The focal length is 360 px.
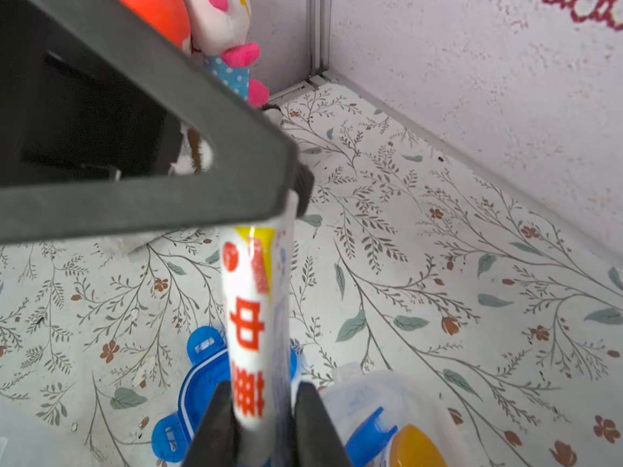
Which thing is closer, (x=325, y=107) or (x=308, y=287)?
(x=308, y=287)

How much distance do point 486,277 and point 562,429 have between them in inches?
4.94

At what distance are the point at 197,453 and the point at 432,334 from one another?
31.4 cm

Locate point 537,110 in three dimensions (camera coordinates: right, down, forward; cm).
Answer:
(24.6, -12.9, 42.3)

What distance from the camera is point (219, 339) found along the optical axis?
0.341 meters

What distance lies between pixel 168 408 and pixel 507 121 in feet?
1.542

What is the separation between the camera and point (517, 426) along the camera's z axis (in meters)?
0.312

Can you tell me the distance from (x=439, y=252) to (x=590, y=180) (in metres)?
0.173

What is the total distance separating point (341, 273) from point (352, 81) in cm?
38.3

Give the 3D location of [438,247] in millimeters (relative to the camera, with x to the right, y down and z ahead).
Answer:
(133, 12, 411)

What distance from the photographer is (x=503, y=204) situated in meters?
0.444

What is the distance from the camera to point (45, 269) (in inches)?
15.47

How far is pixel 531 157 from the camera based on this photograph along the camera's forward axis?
45.3 cm

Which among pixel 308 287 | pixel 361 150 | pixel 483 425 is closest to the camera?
pixel 483 425

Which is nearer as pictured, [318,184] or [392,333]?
[392,333]

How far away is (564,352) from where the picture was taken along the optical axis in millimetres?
346

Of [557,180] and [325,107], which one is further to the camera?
[325,107]

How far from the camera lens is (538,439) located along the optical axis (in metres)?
0.308

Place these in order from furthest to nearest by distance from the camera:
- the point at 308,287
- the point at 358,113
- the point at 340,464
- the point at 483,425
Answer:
the point at 358,113, the point at 308,287, the point at 483,425, the point at 340,464

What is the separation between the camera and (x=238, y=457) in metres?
0.081

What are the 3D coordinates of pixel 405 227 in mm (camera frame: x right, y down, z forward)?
(103, -8, 427)

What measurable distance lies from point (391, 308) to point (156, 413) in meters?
0.232

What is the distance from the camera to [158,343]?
1.130 ft
